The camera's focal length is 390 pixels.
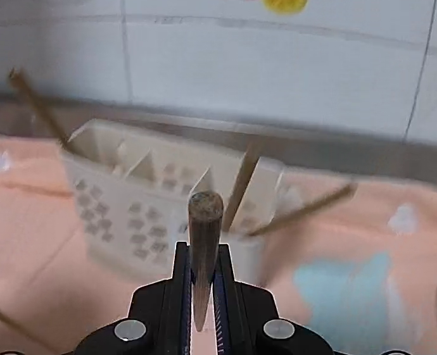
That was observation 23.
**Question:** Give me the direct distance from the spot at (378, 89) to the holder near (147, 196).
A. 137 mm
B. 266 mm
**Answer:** B. 266 mm

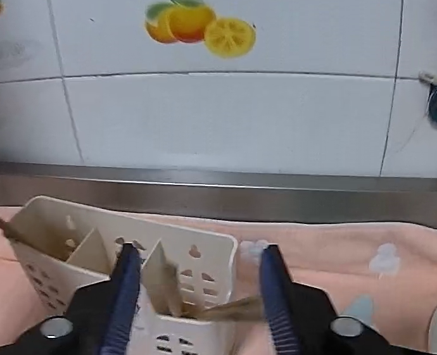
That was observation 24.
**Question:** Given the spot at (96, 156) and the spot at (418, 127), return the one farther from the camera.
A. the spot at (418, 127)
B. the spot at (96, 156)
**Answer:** B. the spot at (96, 156)

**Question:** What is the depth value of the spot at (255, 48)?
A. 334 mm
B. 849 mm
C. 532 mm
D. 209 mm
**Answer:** A. 334 mm

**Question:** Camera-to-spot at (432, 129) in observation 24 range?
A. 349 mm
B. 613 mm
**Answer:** A. 349 mm

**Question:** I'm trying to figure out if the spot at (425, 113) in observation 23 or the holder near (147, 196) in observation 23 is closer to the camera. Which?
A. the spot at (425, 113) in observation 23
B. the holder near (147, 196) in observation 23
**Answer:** B. the holder near (147, 196) in observation 23

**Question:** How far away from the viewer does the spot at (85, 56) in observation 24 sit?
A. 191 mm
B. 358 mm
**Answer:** B. 358 mm

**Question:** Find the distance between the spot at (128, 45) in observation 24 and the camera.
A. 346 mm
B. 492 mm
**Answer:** A. 346 mm

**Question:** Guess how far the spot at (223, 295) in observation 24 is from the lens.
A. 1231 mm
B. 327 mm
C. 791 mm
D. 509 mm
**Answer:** B. 327 mm

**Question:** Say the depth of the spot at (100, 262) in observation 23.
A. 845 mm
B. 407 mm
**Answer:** B. 407 mm

